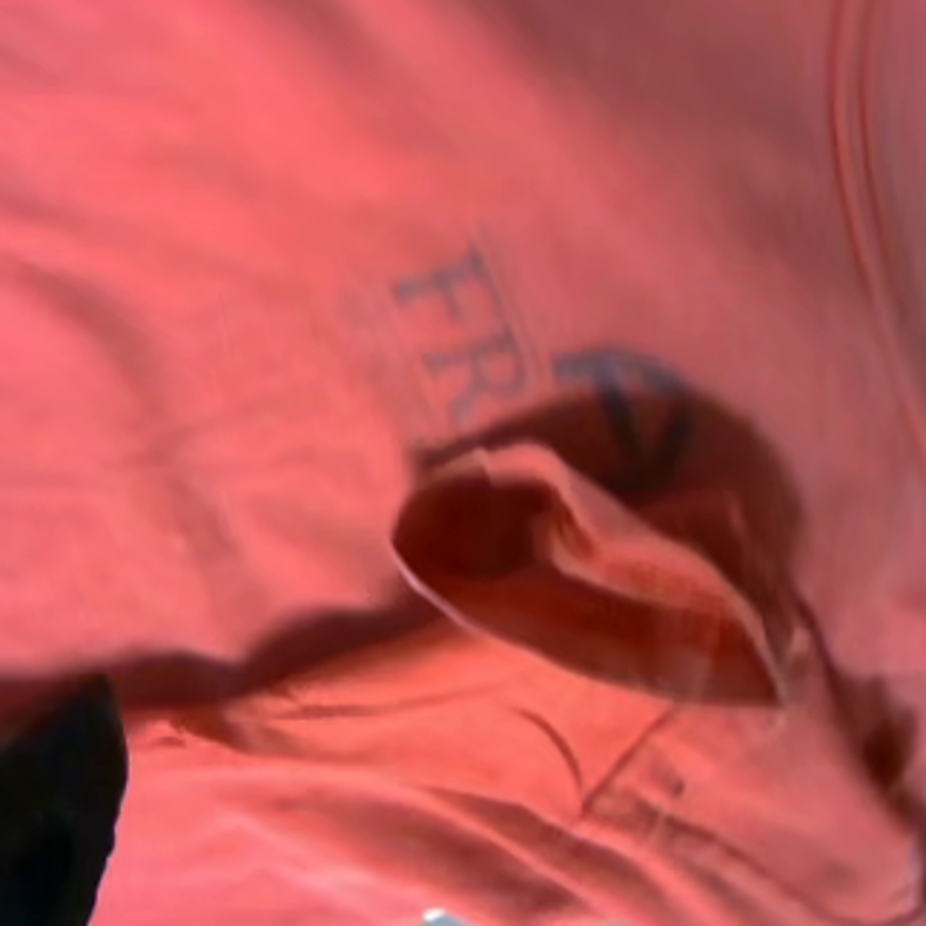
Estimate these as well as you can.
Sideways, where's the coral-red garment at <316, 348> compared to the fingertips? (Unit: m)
0.062 metres to the left
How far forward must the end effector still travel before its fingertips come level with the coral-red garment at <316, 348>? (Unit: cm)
13.7 centimetres
